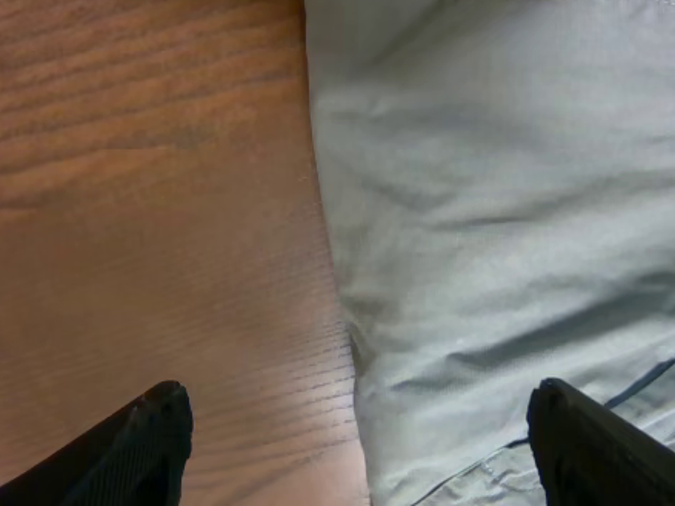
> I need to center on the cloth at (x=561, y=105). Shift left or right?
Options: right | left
right
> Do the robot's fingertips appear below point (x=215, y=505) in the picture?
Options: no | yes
no
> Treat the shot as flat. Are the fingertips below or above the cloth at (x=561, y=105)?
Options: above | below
below
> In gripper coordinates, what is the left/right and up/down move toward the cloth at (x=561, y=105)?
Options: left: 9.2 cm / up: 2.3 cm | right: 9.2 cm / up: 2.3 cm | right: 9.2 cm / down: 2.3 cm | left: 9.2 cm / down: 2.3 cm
right: 9.2 cm / up: 2.3 cm
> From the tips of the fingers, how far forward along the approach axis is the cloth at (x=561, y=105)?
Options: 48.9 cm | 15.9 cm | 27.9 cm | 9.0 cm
15.9 cm
